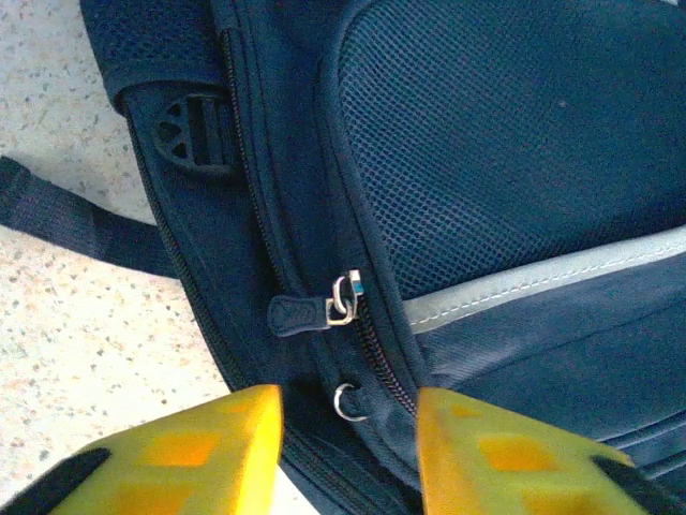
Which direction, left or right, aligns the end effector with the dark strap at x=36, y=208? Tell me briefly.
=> Hmm, left.
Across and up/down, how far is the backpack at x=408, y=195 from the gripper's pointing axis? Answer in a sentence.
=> It's 0.018 m to the right and 0.032 m up.
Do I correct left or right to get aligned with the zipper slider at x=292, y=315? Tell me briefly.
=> Left, I think.
